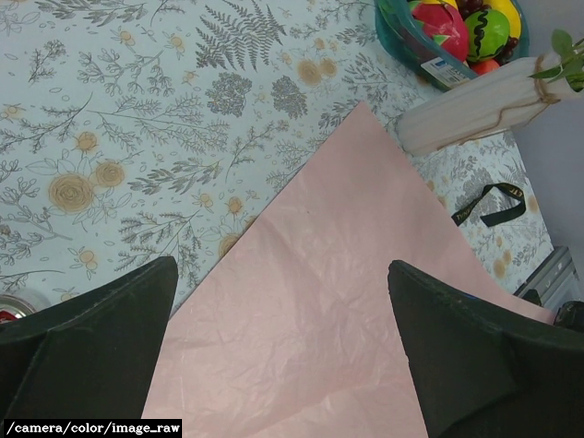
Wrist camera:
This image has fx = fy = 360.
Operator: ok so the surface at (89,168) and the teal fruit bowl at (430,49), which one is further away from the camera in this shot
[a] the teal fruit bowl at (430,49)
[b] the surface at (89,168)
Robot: [a] the teal fruit bowl at (430,49)
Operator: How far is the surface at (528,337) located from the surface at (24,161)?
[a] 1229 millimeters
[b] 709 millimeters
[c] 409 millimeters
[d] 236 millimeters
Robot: [c] 409 millimeters
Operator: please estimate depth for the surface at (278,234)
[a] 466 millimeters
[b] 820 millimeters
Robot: [a] 466 millimeters
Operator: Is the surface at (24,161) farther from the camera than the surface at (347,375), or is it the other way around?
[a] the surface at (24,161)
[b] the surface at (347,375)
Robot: [b] the surface at (347,375)
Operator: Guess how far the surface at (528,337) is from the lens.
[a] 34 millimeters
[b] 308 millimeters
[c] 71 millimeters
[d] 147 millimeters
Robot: [c] 71 millimeters
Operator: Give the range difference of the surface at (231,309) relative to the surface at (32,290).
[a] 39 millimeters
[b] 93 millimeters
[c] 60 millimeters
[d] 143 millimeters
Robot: [b] 93 millimeters
